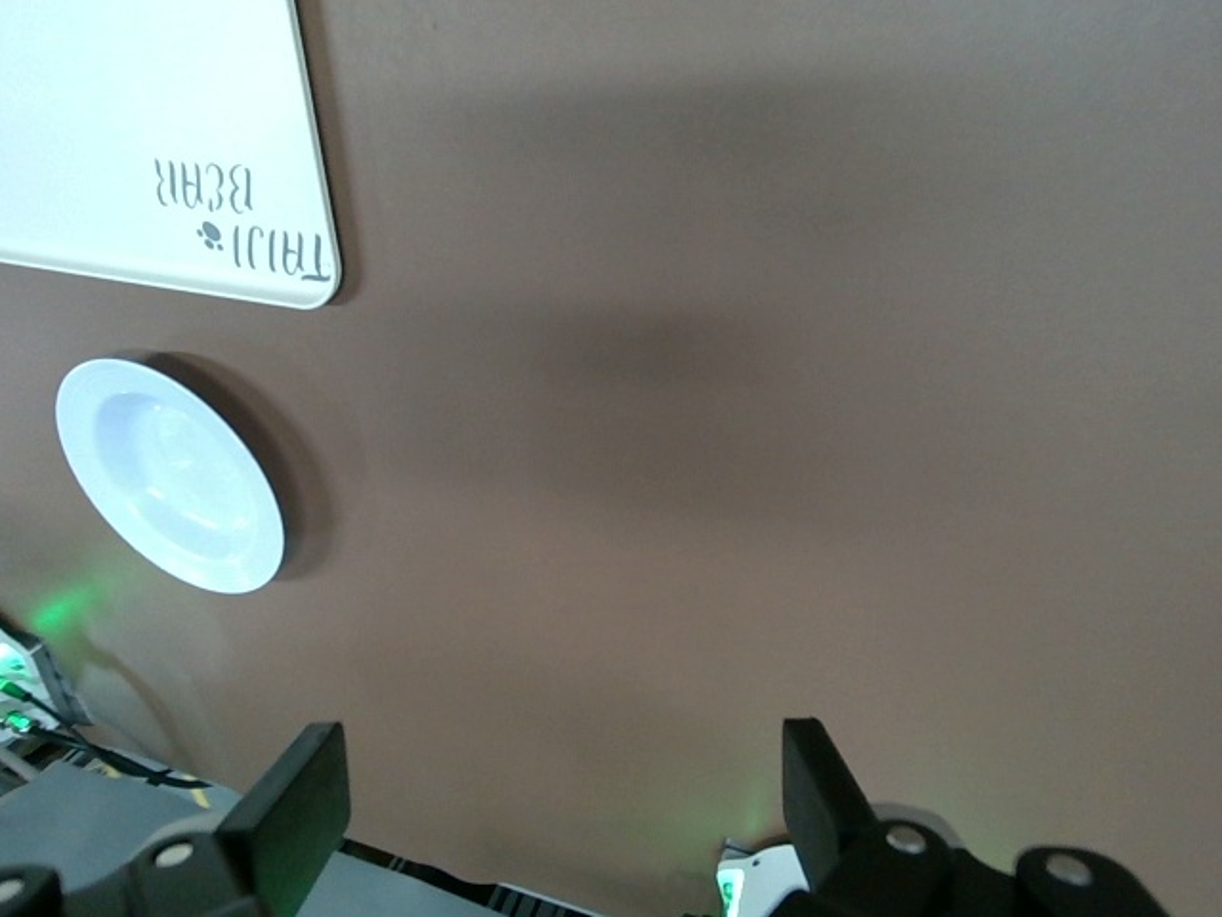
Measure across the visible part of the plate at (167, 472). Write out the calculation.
Actual size ≈ 21.9 cm
Opposite edges: (68, 374), (272, 578)
Size in the image = √((272 - 68)² + (578 - 374)²) = 288 px
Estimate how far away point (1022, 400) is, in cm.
36.6
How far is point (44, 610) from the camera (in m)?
0.86
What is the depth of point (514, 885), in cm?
79.5
